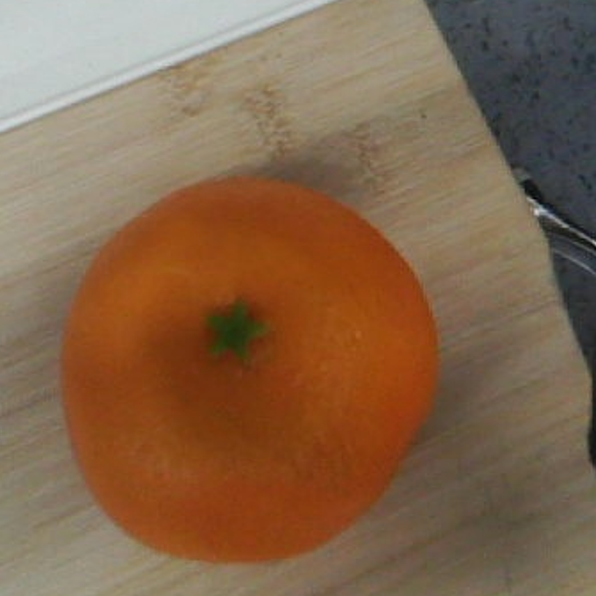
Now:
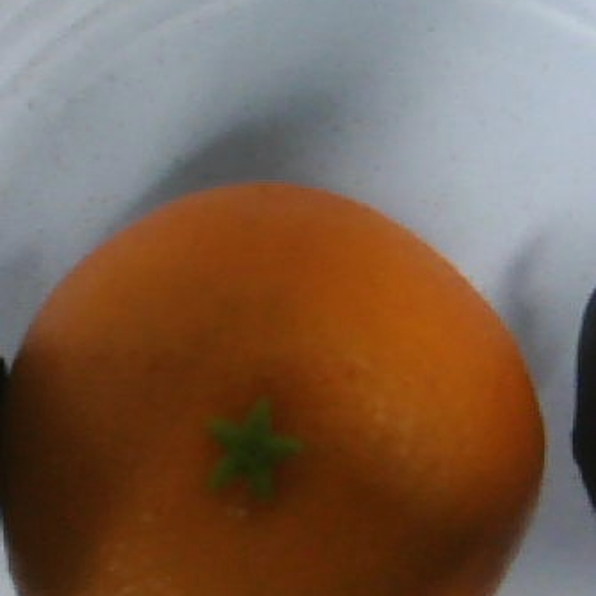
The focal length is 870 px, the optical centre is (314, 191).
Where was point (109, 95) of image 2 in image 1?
out of view
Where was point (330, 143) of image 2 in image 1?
out of view
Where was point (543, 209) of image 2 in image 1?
out of view
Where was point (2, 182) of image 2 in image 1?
out of view
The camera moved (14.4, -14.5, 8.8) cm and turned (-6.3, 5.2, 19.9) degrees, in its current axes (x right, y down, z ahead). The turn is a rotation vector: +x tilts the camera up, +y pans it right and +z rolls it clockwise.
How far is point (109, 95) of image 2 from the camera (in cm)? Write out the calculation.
Same point in image 1: out of view, so can't triangulate
Estimated depth ~ 16.5 cm
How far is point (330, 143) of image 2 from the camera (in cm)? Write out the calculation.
Same point in image 1: out of view, so can't triangulate
Estimated depth ~ 16.4 cm
